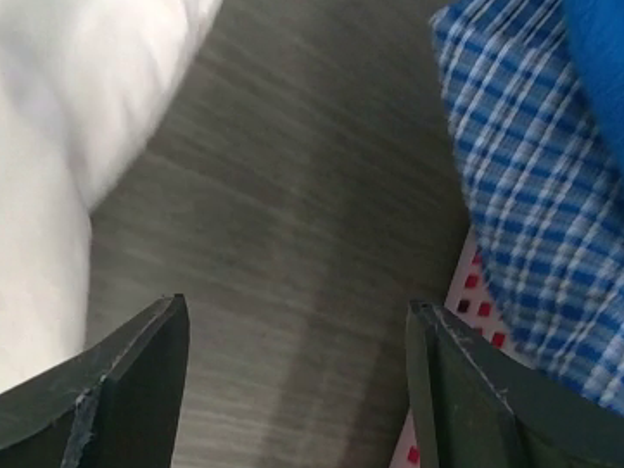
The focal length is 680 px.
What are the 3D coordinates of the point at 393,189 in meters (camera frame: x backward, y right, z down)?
(-0.279, 0.033, -0.018)

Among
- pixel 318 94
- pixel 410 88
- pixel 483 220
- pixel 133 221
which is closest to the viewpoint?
pixel 483 220

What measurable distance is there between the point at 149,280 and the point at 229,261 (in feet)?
0.097

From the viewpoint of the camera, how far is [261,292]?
0.246 meters

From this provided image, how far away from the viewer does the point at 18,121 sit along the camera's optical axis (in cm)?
17.6

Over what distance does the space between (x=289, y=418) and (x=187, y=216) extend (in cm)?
9.0

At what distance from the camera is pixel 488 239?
15.6 cm

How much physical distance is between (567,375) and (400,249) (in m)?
0.153

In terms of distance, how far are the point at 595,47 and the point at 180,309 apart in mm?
107

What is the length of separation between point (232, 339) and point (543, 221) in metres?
0.128

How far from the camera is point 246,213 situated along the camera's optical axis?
0.784ft

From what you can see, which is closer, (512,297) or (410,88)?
(512,297)

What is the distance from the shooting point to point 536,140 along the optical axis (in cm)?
15.6

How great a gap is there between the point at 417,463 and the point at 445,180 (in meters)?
0.119

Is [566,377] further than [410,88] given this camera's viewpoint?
No

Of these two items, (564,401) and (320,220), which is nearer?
(564,401)

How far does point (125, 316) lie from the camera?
216 mm

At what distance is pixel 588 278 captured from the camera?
5.51 inches

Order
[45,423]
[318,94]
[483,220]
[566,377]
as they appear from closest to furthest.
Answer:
1. [45,423]
2. [566,377]
3. [483,220]
4. [318,94]

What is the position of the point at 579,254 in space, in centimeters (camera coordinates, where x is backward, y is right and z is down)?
(-14.3, 5.7, 0.4)

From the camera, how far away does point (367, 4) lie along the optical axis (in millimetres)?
261

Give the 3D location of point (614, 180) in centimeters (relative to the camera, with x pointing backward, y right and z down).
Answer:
(-14.8, 6.7, -1.2)

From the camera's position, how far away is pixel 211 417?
9.39 inches
